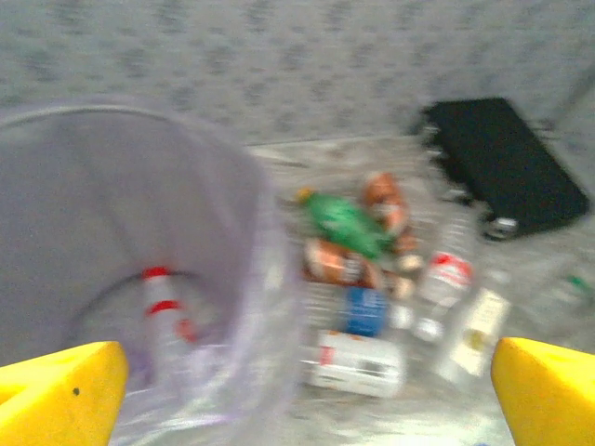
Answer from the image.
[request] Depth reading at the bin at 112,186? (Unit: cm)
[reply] 35.4 centimeters
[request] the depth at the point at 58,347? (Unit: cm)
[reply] 42.0 centimeters
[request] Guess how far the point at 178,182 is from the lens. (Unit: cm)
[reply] 34.4 centimeters
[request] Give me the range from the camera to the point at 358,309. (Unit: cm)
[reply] 45.9 centimeters
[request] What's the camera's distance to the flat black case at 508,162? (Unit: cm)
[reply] 64.9 centimeters
